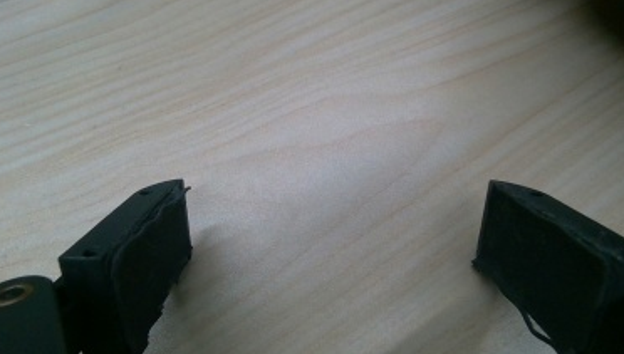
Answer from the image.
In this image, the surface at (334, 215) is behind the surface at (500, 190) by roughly 2.8 centimeters.
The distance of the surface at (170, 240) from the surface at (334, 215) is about 4.8 centimeters.
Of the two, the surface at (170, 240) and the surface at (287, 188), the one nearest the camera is the surface at (170, 240).
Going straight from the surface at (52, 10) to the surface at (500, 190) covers 17.9 centimeters.
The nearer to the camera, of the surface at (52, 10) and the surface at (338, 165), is the surface at (338, 165).
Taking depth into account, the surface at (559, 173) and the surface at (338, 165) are 7.0 centimeters apart.
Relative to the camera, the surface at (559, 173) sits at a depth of 11.7 centimeters.
